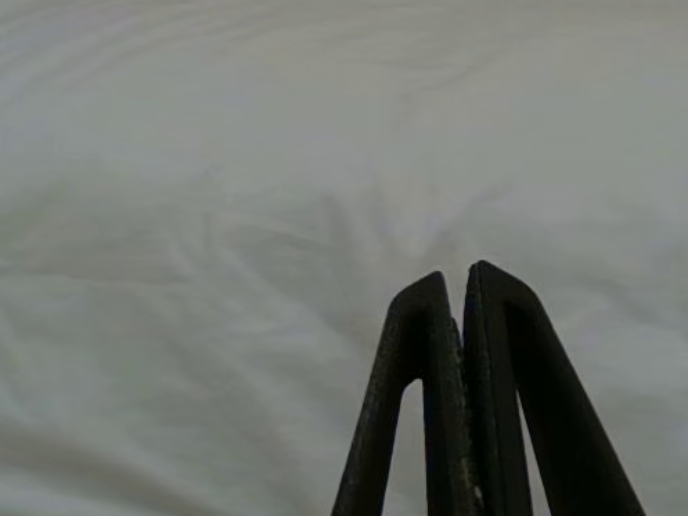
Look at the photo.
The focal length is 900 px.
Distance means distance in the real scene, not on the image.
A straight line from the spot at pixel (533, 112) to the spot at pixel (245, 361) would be 21.1 centimeters long.
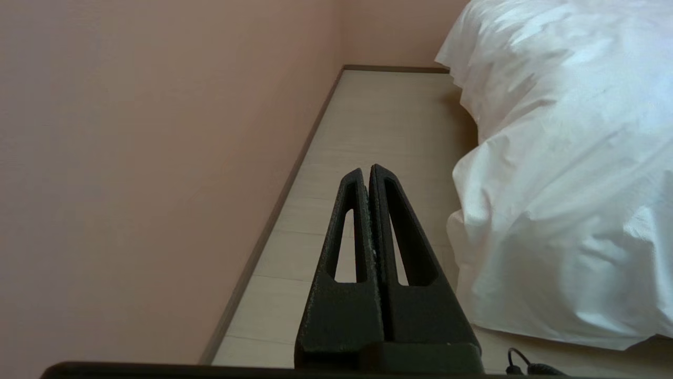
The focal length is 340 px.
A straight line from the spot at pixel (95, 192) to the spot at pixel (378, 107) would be 194.9 centimeters long.
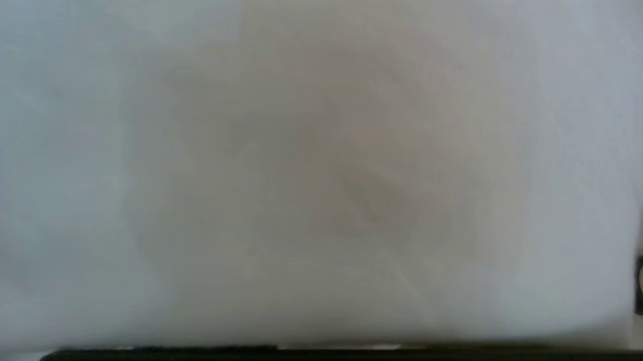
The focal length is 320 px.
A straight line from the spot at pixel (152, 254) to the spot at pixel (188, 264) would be 1.9 centimeters long.
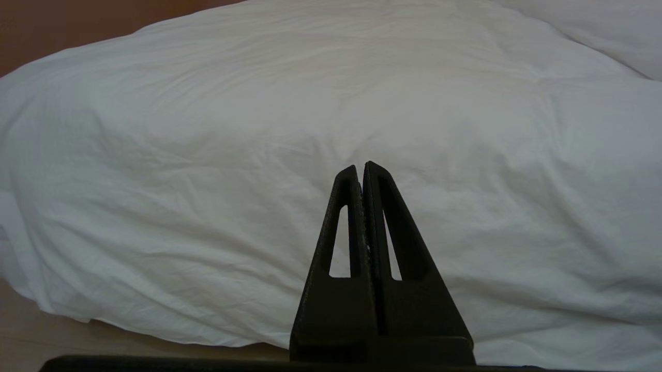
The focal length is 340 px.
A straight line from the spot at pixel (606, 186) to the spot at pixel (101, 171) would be 72.5 centimeters long.
